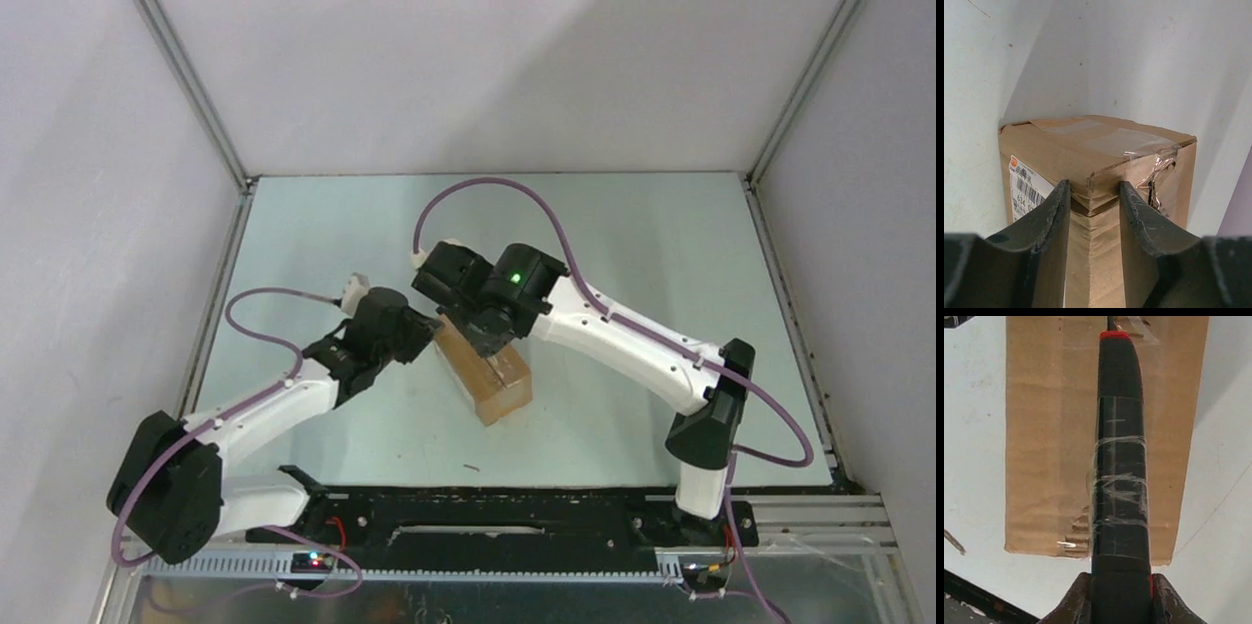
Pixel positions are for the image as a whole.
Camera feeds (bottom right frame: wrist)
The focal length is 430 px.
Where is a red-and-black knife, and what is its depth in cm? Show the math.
Location: (1120, 470)
Opposite edges: (1094, 517), (1147, 516)
Size in pixels = sqrt((1147 - 1094)^2 + (517 - 516)^2) = 53 px
Physical size: about 1.6 cm
Depth = focal length * physical size / size in pixels = 430 * 1.6 / 53 = 13.0 cm
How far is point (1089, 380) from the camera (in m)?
0.207
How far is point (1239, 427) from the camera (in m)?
0.363
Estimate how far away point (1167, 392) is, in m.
0.215
